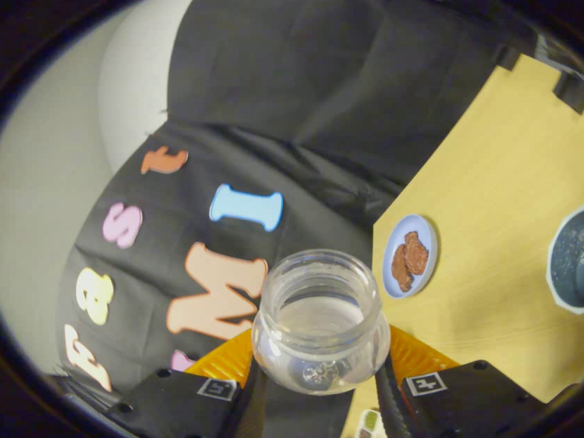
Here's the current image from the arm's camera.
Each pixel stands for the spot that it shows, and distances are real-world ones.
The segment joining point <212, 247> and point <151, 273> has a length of 28.8 centimetres.
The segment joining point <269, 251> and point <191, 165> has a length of 72.2 centimetres.
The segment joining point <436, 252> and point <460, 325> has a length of 16.8 centimetres.
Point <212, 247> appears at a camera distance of 82.4 centimetres.
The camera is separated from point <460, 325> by 23.3 centimetres.
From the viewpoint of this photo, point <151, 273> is 75.5 centimetres away.
